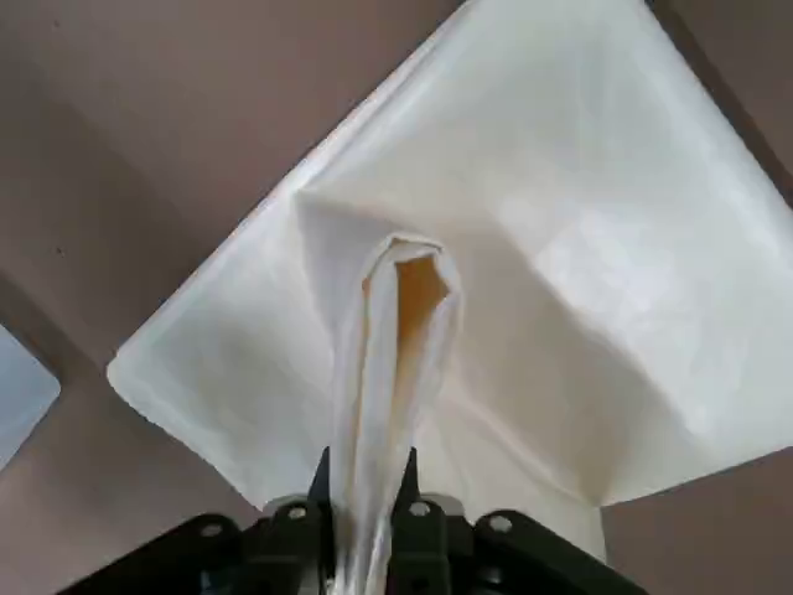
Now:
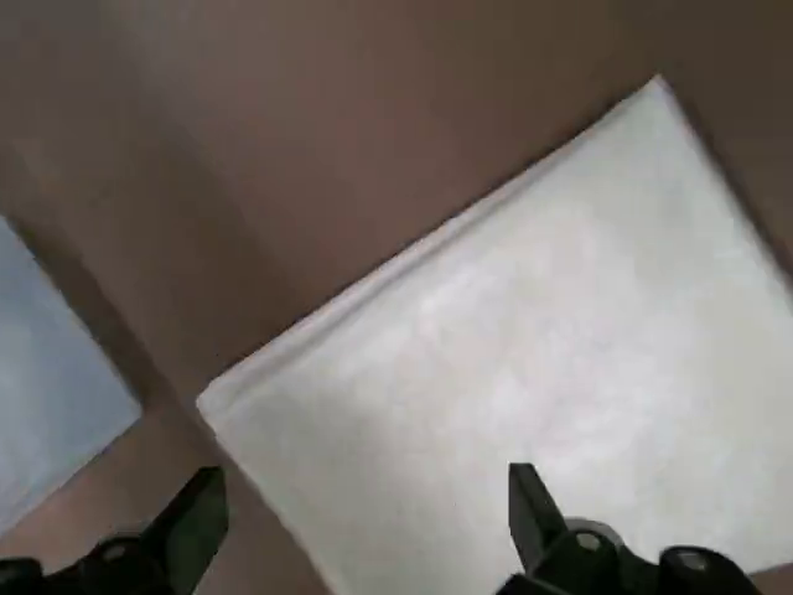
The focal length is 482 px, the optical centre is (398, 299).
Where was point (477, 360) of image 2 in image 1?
hidden
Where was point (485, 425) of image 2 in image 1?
hidden
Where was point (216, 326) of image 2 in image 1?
[113, 282]
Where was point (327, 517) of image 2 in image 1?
[273, 473]
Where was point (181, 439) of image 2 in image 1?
[107, 410]
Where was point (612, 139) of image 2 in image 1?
out of view
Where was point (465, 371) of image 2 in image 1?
hidden
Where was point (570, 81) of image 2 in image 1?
out of view
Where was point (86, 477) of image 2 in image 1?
[21, 463]
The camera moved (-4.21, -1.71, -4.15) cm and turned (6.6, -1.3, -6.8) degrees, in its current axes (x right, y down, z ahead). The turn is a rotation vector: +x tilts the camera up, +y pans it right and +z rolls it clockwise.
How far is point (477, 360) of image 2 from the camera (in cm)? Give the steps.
Match in image 1: hidden, so can't triangulate
Estimated depth ≈ 29.7 cm
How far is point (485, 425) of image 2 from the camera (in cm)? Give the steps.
Match in image 1: hidden, so can't triangulate
Estimated depth ≈ 30.5 cm
